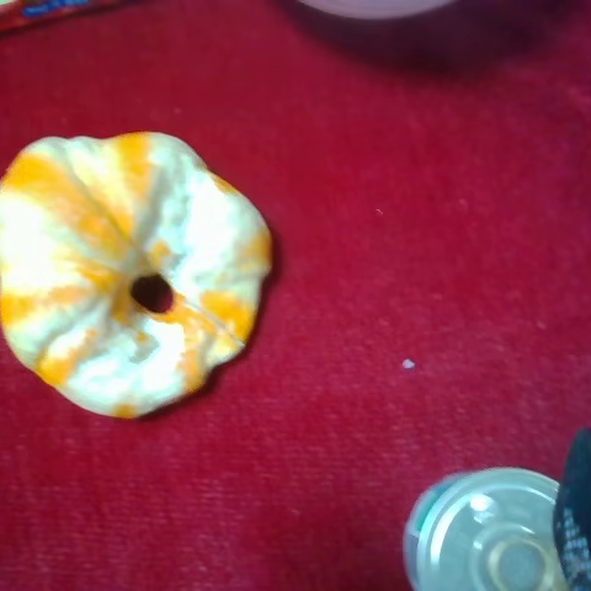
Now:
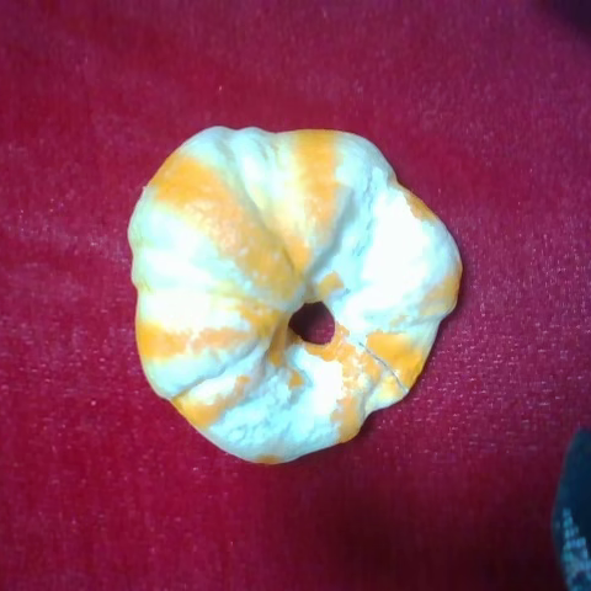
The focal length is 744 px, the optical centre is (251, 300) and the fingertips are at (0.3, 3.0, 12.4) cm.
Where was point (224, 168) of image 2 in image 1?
[56, 157]
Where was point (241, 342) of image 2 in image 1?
[84, 298]
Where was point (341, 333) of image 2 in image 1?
[180, 300]
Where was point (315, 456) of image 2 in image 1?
[172, 413]
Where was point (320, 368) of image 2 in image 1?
[165, 331]
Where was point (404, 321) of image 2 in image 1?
[226, 279]
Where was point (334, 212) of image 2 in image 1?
[148, 184]
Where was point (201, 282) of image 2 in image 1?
[44, 250]
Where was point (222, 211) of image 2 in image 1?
[55, 188]
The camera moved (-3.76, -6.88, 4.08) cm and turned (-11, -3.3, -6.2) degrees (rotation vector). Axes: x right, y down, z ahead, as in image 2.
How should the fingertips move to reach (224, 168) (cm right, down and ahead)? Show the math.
Match in image 1: (56, 157)
Lens distortion: small
Without the rotation = (56, 157) rotated by (11, 3.3, 6.2) degrees = (116, -15)
Disparity in y = -15 − 168 = -183 px
Pixels from centre = -15 − 300 = -315 px
Depth = (focal length × move down − pixels from centre × move ahead) ÷ disparity = (744 × (-6.88) − (-315) × 4.08) ÷ (-183) = (-5118.72 − (-1285.2)) ÷ (-183) = -3833.52 ÷ (-183) = 20.9 cm
Right of the camera = (x − centre x) × depth ÷ focal length = (224 − 251) × 20.9 ÷ 744 = -0.8 cm
Down from the camera = (y − centre y) × depth ÷ focal length = (168 − 300) × 20.9 ÷ 744 = -3.7 cm
From the fingertips = (right, down, depth) − fingertips = (-0.8, -3.7, 20.9) − (0.3, 3.0, 12.4) = (-1.1, -6.7, 8.5) cm
Between the fingers? no
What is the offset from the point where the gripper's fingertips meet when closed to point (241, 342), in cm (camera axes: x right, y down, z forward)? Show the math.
Match in image 1: (84, 298)
Lens distortion: small
Without the rotation = (84, 298) rotated by (11, 3.3, 6.2) degrees = (134, 138)
Disparity in y = 138 − 342 = -204 px
Pixels from centre = 138 − 300 = -162 px
Depth = (focal length × move down − pixels from centre × move ahead) ÷ disparity = (744 × (-6.88) − (-162) × 4.08) ÷ (-204) = (-5118.72 − (-660.96)) ÷ (-204) = -4457.76 ÷ (-204) = 21.9 cm
Right of the camera = (x − centre x) × depth ÷ focal length = (241 − 251) × 21.9 ÷ 744 = -0.3 cm
Down from the camera = (y − centre y) × depth ÷ focal length = (342 − 300) × 21.9 ÷ 744 = 1.2 cm
From the fingertips = (right, down, depth) − fingertips = (-0.3, 1.2, 21.9) − (0.3, 3.0, 12.4) = (-0.6, -1.8, 9.5) cm
Between the fingers? no
